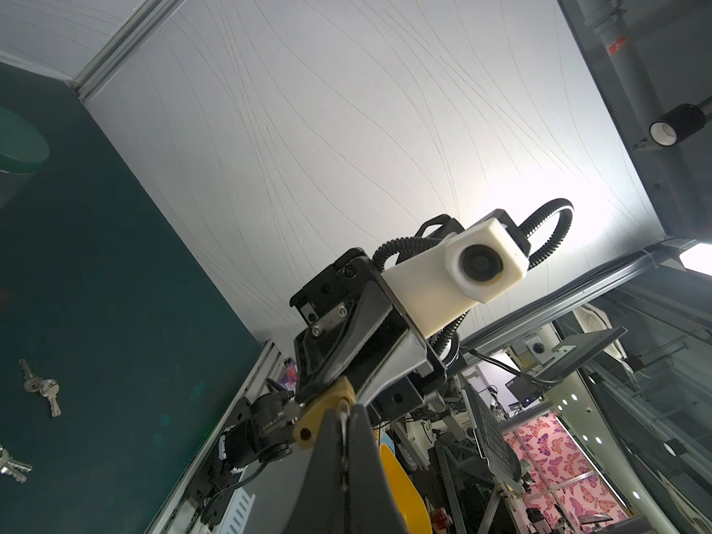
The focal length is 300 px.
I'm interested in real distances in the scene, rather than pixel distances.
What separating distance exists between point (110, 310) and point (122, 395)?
5.04 inches

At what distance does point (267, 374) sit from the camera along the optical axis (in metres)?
0.722

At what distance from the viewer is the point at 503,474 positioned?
0.736 meters

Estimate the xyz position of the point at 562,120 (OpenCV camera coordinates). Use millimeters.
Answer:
(442, -294, 658)

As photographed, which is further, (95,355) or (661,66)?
(661,66)

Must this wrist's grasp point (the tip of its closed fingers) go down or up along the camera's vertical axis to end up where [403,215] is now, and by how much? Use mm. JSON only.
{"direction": "up", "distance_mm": 165}

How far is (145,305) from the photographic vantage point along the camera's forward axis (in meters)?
0.516

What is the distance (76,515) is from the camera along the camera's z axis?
315 mm

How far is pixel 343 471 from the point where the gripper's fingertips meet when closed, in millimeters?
25

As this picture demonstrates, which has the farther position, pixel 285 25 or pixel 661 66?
pixel 661 66

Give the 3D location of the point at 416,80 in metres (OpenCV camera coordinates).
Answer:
(0.130, -0.382, 0.649)

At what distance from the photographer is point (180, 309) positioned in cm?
58.4

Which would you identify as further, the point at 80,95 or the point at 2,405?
the point at 80,95

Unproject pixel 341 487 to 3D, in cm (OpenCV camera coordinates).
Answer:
(-0.3, 4.5, 6.7)

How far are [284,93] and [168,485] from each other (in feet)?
2.321

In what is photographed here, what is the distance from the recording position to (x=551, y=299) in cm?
75.0

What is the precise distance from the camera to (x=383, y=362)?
0.159 m

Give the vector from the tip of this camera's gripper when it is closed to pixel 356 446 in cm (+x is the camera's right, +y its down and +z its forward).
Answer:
(0.6, -0.6, -2.0)

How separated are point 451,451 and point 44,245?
0.593m

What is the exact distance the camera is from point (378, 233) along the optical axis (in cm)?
73.0

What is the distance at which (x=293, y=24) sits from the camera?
63.0 cm

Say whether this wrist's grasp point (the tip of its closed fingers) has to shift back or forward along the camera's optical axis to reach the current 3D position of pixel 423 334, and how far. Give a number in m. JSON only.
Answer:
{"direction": "forward", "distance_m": 0.110}

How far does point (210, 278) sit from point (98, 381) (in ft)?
1.108

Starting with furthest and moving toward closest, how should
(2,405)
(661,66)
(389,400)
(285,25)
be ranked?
(661,66), (285,25), (2,405), (389,400)

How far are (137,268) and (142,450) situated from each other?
296 millimetres

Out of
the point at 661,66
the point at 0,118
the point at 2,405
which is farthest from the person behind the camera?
the point at 661,66

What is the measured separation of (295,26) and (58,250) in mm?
601
